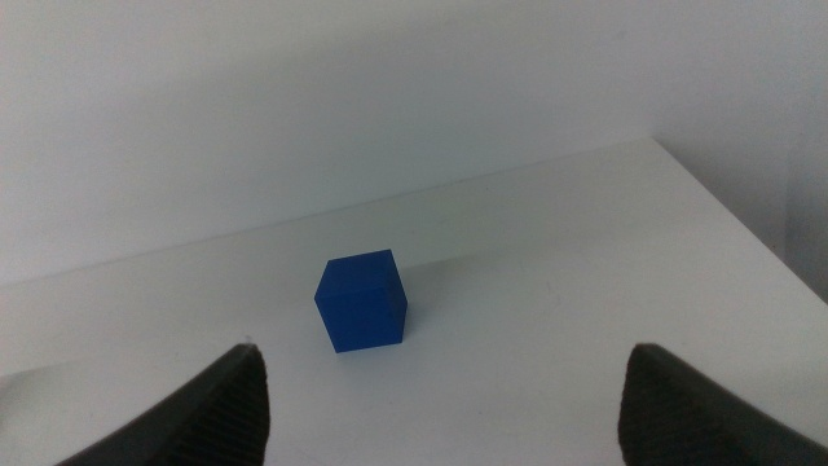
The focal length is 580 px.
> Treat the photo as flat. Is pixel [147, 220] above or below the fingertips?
In the photo, pixel [147, 220] is above the fingertips.
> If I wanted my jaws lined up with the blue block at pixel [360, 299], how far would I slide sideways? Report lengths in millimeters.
45mm left, roughly.
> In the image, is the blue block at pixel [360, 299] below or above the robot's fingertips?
In the image, the blue block at pixel [360, 299] is above the robot's fingertips.
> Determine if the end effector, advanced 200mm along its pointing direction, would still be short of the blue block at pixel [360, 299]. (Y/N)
Y
